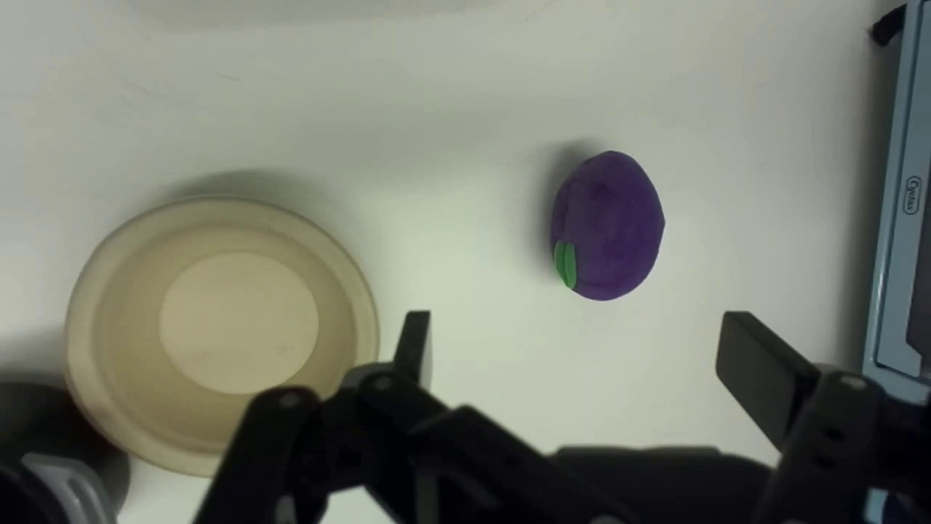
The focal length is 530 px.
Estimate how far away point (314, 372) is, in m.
0.326
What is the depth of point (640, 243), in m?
0.312
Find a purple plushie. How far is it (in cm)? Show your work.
Position in the image: (609, 223)
Edge pixels: (589, 297), (623, 154)
Apparent size = √((623 - 589)² + (297 - 154)²) = 147 px
True size ≈ 8.8 cm
Distance from the camera = focal length × true size / apparent size = 530 × 8.8 / 147 = 31.7 cm
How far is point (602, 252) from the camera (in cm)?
31.2
